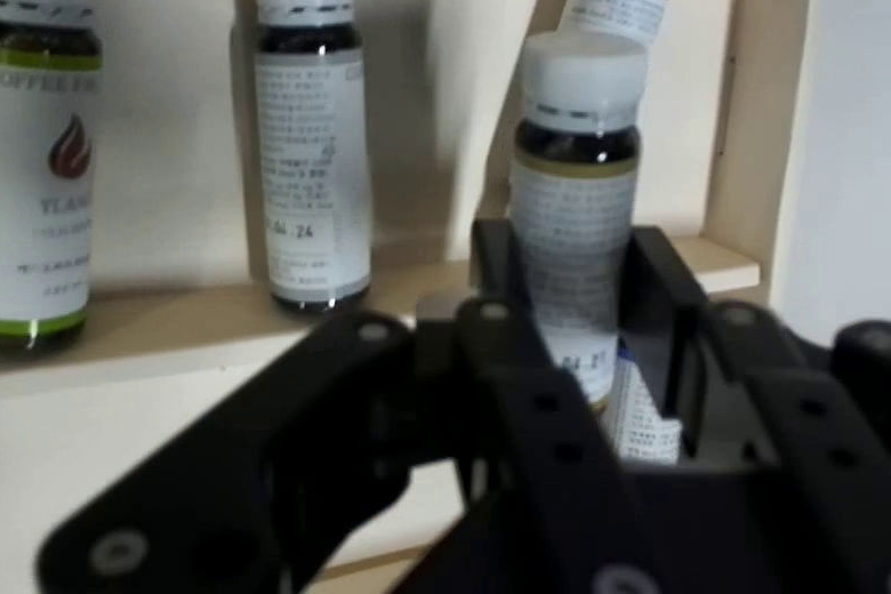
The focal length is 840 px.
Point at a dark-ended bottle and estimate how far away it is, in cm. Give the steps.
Location: (311, 58)
Edges: (260, 137), (365, 131)
Size in the image = sqrt((365 - 260)^2 + (137 - 131)^2) = 105 px
True size ≈ 2.3 cm
Depth = focal length * true size / size in the image = 840 * 2.3 / 105 = 18.4 cm
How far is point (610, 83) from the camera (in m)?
0.148
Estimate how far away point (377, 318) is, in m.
0.124
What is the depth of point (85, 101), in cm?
16.2
